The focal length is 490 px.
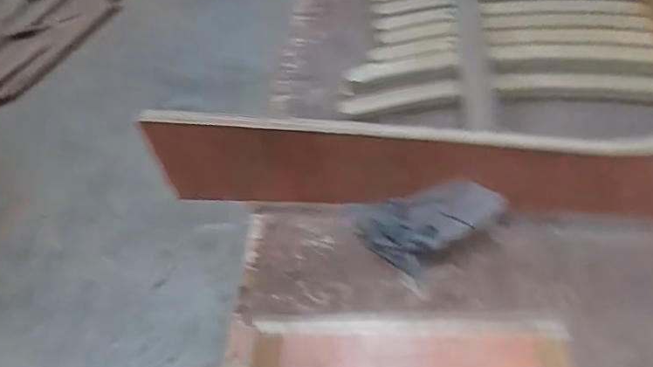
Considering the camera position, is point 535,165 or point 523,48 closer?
point 535,165

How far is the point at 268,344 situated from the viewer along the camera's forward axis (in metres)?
0.311

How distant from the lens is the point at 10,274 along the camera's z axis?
1564 millimetres

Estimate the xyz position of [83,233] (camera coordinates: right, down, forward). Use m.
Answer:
(-0.786, 0.162, 1.604)

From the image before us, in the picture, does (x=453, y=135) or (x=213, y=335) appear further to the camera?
(x=213, y=335)

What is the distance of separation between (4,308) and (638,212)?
5.493ft

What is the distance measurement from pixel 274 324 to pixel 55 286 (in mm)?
1479

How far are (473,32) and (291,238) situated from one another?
1.577 ft

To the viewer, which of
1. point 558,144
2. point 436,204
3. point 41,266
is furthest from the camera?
point 41,266

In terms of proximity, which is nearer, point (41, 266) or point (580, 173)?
point (580, 173)

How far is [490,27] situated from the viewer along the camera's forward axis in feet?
2.701

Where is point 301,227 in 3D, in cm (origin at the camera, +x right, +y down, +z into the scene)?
(-3.6, 6.4, 71.4)

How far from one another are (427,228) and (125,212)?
1.251 m

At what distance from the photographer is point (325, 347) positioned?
305 millimetres

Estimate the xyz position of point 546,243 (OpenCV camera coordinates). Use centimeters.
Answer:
(29.6, 8.1, 65.8)

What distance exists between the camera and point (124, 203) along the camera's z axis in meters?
1.661

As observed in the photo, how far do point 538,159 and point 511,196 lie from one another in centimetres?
8.2

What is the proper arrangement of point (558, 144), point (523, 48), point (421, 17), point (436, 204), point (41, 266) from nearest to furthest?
point (558, 144) < point (436, 204) < point (523, 48) < point (421, 17) < point (41, 266)

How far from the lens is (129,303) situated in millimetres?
1476

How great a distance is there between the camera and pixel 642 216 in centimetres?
63.2

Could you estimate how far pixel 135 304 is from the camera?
1.470 meters

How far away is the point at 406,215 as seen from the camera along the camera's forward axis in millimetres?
648

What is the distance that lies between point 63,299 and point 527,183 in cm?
142.7
